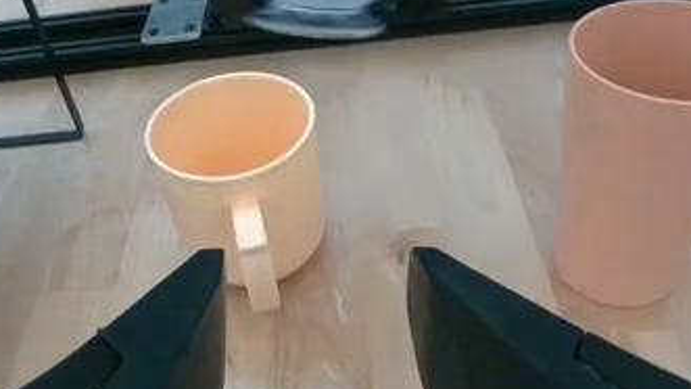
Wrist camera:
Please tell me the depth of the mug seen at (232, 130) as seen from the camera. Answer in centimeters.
37.6 centimeters
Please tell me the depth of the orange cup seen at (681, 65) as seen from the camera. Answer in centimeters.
29.3 centimeters
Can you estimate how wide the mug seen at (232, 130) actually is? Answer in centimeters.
7.6 centimeters
